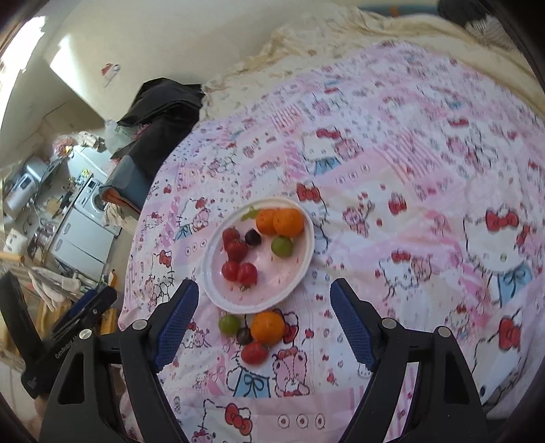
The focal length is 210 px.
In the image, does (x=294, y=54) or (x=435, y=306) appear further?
(x=294, y=54)

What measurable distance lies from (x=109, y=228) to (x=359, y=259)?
3.005m

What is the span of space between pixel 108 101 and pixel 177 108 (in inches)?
34.44

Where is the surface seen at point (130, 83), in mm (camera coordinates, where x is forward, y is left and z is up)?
(1114, 1049, 1126)

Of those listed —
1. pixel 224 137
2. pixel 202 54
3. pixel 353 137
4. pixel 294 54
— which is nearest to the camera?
pixel 353 137

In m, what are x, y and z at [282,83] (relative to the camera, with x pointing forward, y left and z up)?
(0.720, -0.077, 0.587)

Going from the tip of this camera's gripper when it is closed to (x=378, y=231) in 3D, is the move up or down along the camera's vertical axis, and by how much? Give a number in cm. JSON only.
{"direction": "up", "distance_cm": 3.0}

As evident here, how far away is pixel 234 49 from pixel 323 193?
1.525m

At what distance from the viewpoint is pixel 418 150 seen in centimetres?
24.1

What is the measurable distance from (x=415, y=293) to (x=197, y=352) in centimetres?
30.9

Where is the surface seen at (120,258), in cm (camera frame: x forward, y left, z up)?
(195.1, 161.9, -35.6)

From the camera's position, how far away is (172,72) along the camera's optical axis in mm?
1160

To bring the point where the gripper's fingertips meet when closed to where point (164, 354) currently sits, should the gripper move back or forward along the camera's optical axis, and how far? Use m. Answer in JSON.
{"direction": "back", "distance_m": 0.063}

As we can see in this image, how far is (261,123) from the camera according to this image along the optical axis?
0.555 m

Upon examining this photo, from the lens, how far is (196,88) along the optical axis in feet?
4.130

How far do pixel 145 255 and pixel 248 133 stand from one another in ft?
1.406

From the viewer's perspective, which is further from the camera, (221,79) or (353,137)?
(221,79)

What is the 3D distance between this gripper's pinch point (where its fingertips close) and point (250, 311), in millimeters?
151

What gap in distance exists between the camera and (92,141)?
212.0 cm

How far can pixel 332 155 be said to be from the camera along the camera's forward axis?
34.4 cm

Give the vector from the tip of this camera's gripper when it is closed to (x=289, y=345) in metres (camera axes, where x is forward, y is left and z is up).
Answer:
(0.090, -0.029, -0.104)

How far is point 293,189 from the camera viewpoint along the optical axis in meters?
0.347

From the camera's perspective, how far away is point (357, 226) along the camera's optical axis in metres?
0.262

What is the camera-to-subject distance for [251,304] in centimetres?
28.1

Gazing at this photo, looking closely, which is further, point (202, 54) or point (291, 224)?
point (202, 54)

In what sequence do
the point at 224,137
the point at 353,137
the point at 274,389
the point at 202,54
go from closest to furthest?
the point at 274,389
the point at 353,137
the point at 224,137
the point at 202,54

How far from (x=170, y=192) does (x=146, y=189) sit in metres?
0.166
